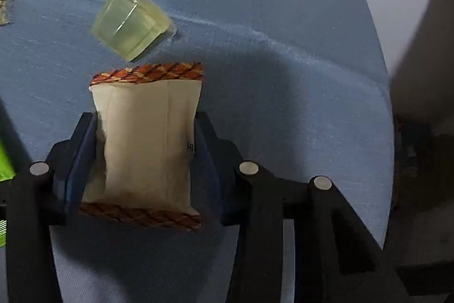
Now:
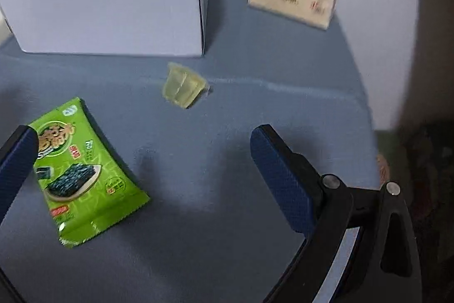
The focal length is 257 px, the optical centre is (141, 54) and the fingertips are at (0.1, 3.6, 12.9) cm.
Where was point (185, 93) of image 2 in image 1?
[132, 35]
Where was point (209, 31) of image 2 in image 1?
out of view
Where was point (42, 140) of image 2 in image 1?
out of view
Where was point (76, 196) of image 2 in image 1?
out of view
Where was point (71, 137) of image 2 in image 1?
out of view
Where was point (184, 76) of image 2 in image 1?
[132, 6]
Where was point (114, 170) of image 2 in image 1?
out of view
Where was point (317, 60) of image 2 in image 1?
[337, 22]
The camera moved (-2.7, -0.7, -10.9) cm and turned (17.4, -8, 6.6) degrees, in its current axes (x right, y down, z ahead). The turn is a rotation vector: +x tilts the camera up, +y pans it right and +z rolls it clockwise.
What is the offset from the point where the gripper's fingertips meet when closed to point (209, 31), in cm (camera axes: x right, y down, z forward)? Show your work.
Same point in image 1: out of view, so can't triangulate
Depth by eye ≈ 34.2 cm
Right of the camera ≈ 9.2 cm
Down from the camera ≈ -3.1 cm
From the fingertips = (right, down, depth) - fingertips = (9.2, -3.1, 34.2) - (0.1, 3.6, 12.9) = (9.1, -6.7, 21.3) cm
If I closed now, would that point be between the fingertips? no
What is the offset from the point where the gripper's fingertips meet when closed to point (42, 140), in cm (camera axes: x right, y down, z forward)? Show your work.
Same point in image 1: out of view, so can't triangulate
Depth by eye ≈ 23.3 cm
Right of the camera ≈ -9.9 cm
Down from the camera ≈ 8.6 cm
From the fingertips = (right, down, depth) - fingertips = (-9.9, 8.6, 23.3) - (0.1, 3.6, 12.9) = (-10.0, 5.0, 10.4) cm
If I closed now, would that point be between the fingertips? no
